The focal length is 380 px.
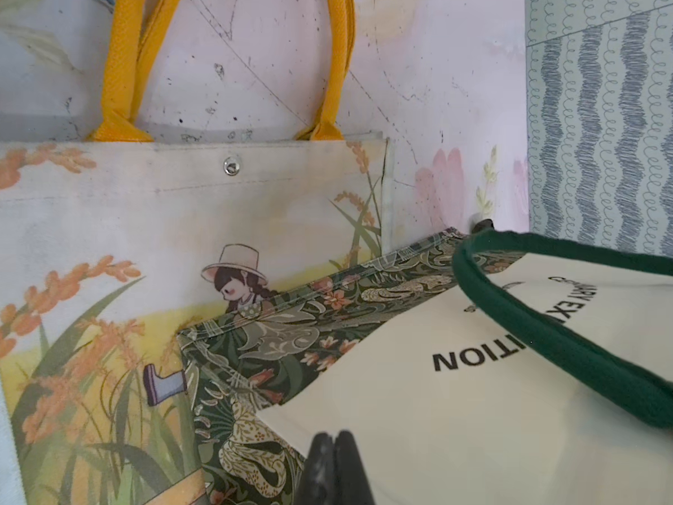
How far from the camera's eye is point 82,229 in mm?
198

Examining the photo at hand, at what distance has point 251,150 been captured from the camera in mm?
263

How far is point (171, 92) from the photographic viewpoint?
23.6cm

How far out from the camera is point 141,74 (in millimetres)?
213

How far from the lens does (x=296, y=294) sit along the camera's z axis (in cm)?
29.6

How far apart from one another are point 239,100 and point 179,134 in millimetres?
51

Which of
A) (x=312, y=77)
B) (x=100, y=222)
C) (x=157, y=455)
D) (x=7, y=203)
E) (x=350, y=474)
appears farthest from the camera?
(x=312, y=77)

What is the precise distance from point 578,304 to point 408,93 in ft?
0.848

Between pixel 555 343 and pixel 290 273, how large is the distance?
0.190 m

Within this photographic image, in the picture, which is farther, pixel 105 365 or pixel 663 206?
pixel 663 206

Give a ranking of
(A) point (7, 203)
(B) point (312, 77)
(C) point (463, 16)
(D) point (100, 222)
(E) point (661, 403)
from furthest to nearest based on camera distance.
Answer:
1. (C) point (463, 16)
2. (B) point (312, 77)
3. (D) point (100, 222)
4. (A) point (7, 203)
5. (E) point (661, 403)

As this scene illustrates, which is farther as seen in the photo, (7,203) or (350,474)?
(7,203)

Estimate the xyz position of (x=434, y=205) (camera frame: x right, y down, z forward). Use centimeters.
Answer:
(11.4, -5.2, 44.2)

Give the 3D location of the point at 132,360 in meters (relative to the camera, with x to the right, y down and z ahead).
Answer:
(-0.121, 0.060, 0.227)

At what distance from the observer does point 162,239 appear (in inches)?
9.07

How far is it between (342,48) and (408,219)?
18.3 cm

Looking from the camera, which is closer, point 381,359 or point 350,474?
point 350,474

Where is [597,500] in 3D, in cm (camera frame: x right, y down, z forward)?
(7.9, 7.1, 11.8)

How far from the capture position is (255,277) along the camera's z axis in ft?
0.928

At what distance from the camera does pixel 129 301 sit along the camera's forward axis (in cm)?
22.2

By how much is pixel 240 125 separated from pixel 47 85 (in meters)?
0.111

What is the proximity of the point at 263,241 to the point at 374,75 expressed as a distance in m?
0.190

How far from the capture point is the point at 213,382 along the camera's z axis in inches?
8.61
